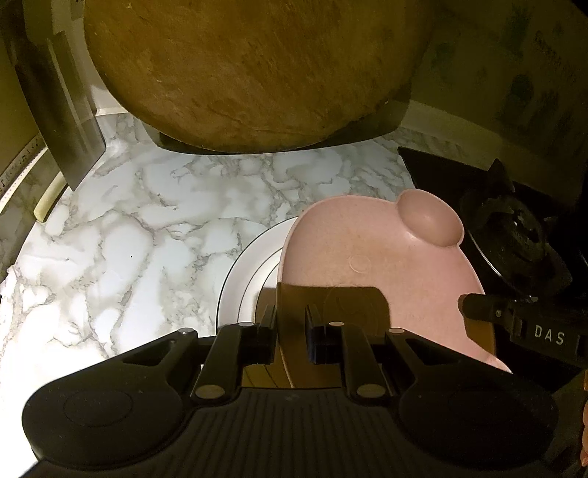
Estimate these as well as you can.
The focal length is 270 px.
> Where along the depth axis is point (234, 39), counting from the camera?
210 millimeters.
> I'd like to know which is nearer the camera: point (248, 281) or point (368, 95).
Point (248, 281).
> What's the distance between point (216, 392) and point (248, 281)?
141 millimeters.
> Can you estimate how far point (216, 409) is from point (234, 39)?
288 millimeters.
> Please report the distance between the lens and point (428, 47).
339 millimeters.
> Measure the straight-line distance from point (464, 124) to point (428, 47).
191 millimeters.
